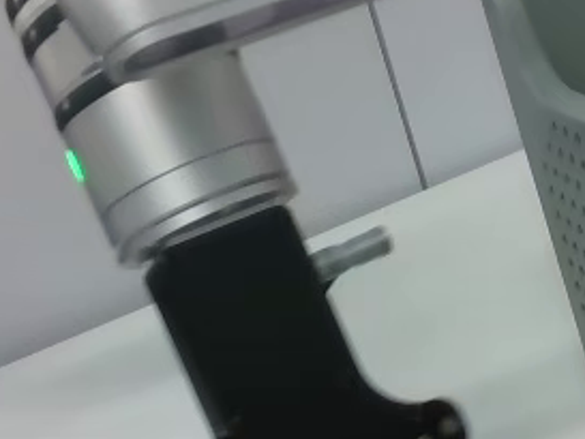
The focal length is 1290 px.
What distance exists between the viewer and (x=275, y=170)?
393 mm

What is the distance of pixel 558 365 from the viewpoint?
0.604 m

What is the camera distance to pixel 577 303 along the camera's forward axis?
518 mm

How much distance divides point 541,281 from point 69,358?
0.305 m

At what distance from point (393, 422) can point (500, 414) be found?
0.662 ft

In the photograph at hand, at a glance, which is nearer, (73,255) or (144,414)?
(144,414)

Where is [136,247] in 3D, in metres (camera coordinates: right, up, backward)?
(-0.046, -0.008, -0.385)

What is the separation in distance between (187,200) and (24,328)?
50.4cm

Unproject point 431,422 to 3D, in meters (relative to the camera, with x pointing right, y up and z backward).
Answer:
(0.043, -0.063, -0.394)

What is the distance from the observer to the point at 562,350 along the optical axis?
0.616 meters

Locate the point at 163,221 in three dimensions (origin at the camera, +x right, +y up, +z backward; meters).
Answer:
(-0.037, -0.001, -0.379)

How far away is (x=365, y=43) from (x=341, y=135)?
0.204 ft

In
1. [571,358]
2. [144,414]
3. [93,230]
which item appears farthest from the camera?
[93,230]

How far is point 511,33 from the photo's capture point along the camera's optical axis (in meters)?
0.447

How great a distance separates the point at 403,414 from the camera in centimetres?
39.2

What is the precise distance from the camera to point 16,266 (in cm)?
84.3

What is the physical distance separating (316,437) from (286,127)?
49.6 centimetres

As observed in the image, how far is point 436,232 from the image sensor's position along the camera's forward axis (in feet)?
2.645

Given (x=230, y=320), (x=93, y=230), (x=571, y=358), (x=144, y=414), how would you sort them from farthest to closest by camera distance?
(x=93, y=230), (x=144, y=414), (x=571, y=358), (x=230, y=320)

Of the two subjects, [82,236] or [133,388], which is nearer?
[133,388]

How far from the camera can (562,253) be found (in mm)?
514

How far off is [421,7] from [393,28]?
0.023m
